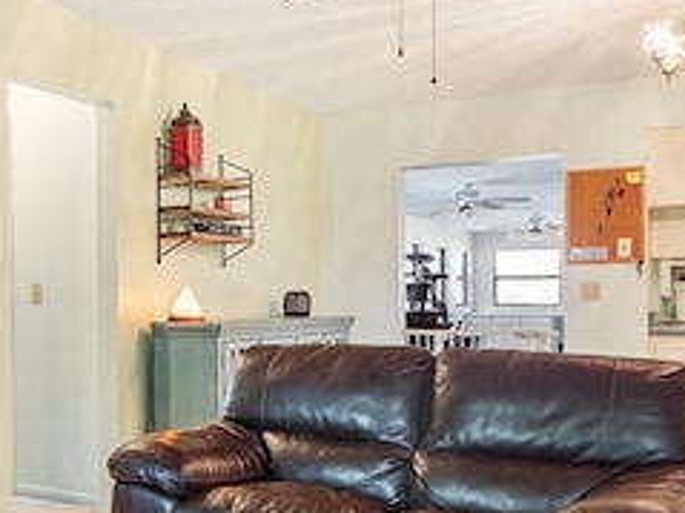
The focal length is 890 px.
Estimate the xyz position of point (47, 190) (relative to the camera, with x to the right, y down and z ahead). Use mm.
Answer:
(-1573, -356, 4574)

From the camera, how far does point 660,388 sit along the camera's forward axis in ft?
10.0

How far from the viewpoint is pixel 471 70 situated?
570cm

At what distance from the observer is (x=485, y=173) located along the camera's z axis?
953 centimetres

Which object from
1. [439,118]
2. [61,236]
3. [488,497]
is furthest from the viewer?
[439,118]

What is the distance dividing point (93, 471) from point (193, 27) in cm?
233

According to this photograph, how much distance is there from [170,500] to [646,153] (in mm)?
4331

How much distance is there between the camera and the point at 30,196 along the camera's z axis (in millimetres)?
4609

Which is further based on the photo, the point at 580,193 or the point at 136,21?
the point at 580,193

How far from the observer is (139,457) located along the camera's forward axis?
2824 mm

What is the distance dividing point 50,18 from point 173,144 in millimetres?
1031

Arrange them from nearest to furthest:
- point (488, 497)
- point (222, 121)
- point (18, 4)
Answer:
point (488, 497) → point (18, 4) → point (222, 121)

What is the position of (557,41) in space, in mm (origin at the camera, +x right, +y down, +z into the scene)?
(1072, -1115, 5139)

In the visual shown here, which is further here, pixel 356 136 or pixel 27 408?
pixel 356 136

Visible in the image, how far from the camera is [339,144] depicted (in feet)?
22.4

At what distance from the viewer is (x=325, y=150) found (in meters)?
6.84

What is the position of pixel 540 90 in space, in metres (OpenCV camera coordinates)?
(1.22, -1.06, 6.30)

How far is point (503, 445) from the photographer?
3.07 meters

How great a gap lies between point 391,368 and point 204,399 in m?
1.54

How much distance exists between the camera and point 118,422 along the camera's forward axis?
4356 millimetres

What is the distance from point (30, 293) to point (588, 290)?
3582 millimetres

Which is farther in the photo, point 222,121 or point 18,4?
point 222,121

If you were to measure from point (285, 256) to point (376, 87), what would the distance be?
49.7 inches
